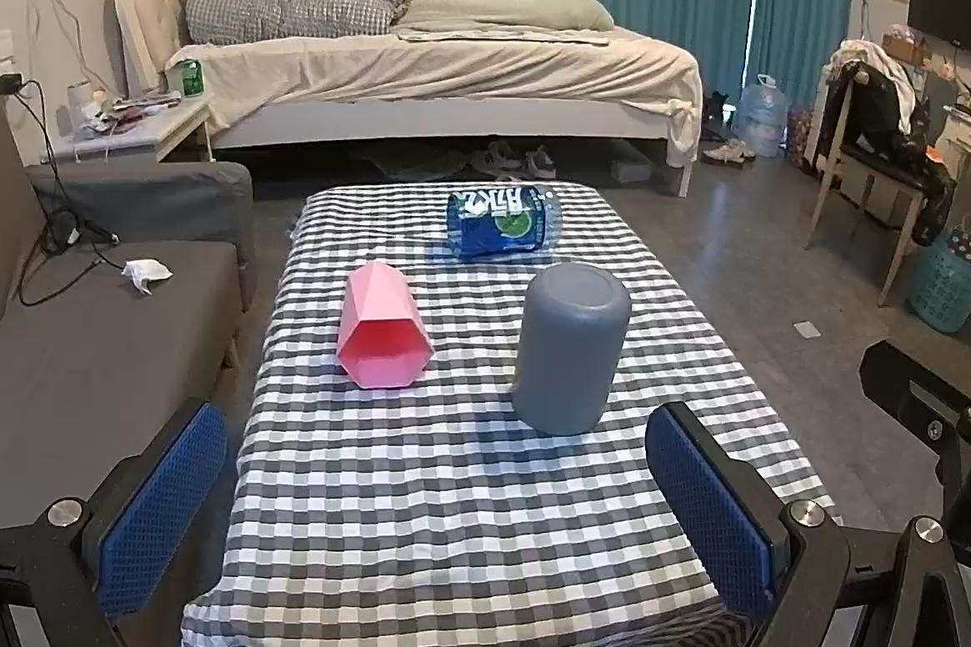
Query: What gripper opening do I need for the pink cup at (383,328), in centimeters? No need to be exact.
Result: ~6 cm.
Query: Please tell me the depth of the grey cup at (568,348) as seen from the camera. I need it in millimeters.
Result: ~302 mm.
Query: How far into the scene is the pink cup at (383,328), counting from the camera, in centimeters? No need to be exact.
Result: ~35 cm.
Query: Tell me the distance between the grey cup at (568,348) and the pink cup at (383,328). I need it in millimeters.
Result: ~128 mm.
